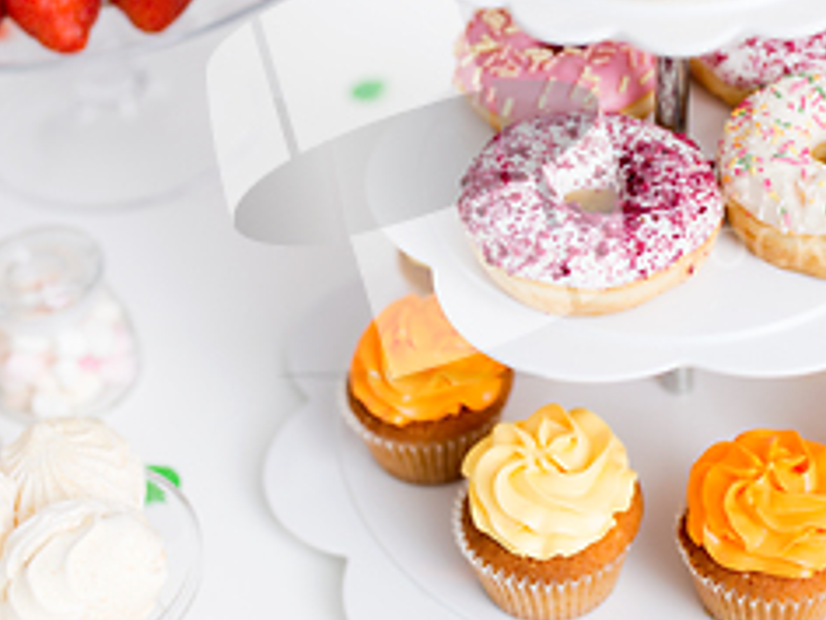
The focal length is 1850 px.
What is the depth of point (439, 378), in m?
0.66
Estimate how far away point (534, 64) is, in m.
0.64
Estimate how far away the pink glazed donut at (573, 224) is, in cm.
57.6
